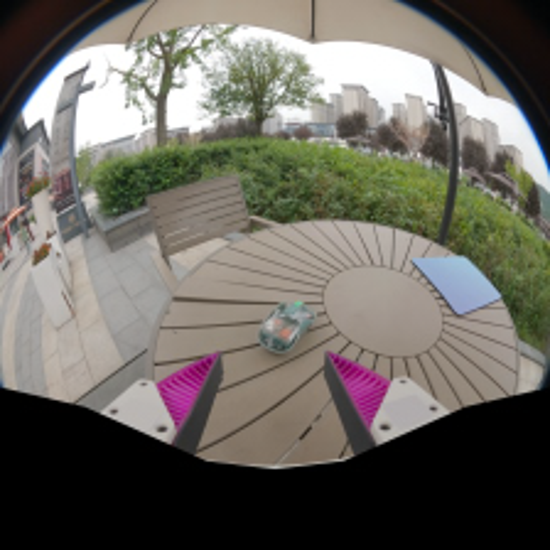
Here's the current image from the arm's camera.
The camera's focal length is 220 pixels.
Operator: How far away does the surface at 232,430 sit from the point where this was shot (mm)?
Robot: Around 185 millimetres
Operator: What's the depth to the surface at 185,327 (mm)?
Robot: Around 319 millimetres
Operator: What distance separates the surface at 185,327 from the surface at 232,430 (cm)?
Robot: Around 18.6 centimetres
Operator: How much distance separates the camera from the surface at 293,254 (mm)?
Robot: Around 502 millimetres
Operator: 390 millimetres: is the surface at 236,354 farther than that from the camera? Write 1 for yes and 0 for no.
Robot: 0
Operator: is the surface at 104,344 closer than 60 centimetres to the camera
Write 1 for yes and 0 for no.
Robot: 0
